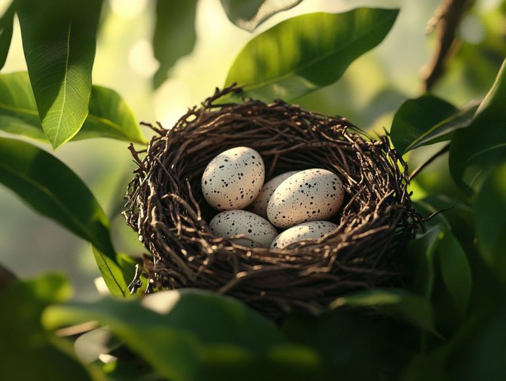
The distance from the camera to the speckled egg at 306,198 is 306 mm.
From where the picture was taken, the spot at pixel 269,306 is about 257 mm away.
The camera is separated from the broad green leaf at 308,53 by 324 mm.
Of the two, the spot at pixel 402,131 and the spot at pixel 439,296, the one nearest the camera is the spot at pixel 439,296.
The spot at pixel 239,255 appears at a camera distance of 265 mm.
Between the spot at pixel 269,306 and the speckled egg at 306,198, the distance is 61 mm.
